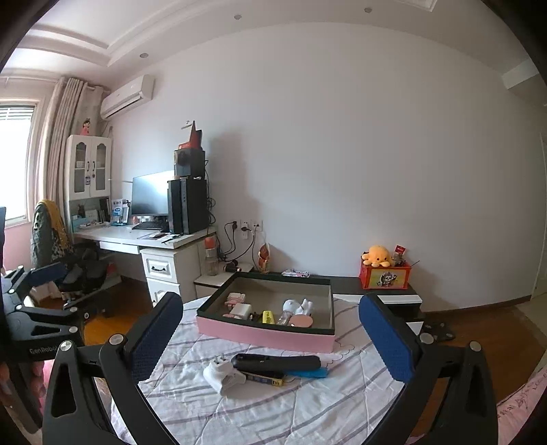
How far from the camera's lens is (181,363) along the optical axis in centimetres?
30.4

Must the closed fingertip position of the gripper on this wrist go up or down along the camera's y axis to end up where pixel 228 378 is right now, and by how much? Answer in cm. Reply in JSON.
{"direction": "down", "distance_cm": 18.2}

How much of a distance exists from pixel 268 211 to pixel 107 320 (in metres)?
1.67

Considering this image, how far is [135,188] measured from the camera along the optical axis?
1.57 metres

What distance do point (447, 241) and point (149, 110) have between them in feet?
9.60

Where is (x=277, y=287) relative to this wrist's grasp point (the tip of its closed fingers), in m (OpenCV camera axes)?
(0.022, 0.114, 0.458)

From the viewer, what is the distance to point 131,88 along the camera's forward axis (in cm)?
142.5

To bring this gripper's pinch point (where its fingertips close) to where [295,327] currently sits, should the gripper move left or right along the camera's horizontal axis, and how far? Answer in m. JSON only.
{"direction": "right", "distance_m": 0.047}

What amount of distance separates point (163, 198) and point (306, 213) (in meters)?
1.11

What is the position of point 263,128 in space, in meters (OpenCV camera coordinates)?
(-0.038, -0.771, 1.397)

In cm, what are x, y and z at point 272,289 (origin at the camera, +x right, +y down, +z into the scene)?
(1.1, 15.7, 59.0)

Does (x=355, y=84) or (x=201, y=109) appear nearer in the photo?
(x=355, y=84)

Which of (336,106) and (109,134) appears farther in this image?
(109,134)

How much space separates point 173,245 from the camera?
3.638 feet

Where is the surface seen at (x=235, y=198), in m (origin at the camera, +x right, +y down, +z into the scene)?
(-0.245, -0.269, 1.532)

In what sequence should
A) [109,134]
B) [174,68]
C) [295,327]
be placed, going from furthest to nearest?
[109,134]
[174,68]
[295,327]

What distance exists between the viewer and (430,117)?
1060 mm

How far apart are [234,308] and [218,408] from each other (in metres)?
0.26

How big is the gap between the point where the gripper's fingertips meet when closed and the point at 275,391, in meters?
0.24

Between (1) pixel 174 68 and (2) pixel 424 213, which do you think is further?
(1) pixel 174 68

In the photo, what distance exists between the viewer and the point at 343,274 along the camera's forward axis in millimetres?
1442

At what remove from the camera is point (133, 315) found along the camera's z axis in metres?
1.45

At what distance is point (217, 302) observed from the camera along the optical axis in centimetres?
48.1

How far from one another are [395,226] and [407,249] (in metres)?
0.20

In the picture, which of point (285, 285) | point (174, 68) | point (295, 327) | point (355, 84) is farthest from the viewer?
point (174, 68)

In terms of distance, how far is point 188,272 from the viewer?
1252 millimetres

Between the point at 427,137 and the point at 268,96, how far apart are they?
124.5cm
